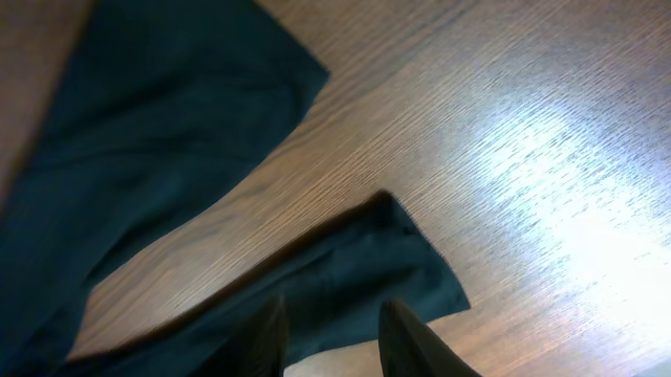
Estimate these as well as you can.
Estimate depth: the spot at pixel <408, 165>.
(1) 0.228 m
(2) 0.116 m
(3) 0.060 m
(1)
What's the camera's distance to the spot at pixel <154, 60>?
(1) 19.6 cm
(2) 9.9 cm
(1)
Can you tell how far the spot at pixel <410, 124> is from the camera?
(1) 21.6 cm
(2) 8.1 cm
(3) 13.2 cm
(1)
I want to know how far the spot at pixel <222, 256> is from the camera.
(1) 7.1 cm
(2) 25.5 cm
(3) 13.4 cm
(2)
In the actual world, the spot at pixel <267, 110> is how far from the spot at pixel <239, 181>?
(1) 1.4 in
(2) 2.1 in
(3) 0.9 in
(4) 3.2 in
(2)
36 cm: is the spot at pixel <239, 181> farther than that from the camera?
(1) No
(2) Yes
(1)
